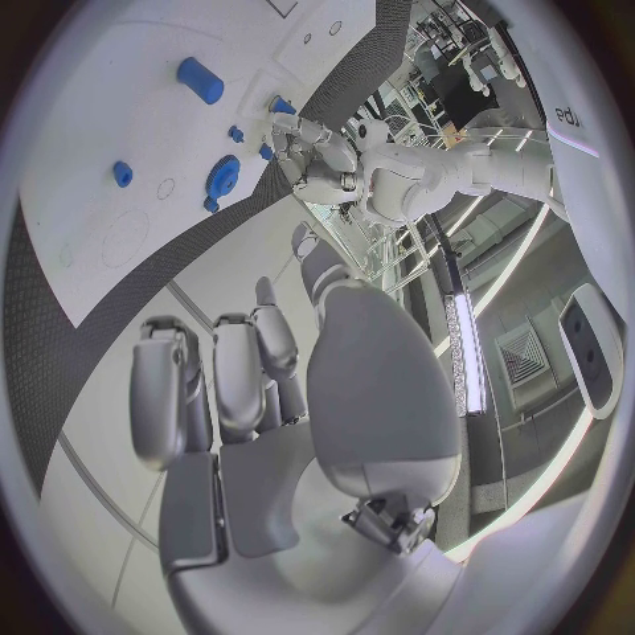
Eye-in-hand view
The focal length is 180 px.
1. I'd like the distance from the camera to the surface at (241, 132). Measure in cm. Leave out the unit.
17.3
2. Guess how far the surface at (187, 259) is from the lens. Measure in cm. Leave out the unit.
32.7
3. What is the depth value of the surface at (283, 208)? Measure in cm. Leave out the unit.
133.7
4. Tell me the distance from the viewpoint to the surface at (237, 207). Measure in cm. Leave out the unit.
38.3
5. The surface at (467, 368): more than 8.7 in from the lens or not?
yes
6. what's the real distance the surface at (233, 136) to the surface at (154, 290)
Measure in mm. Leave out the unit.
262
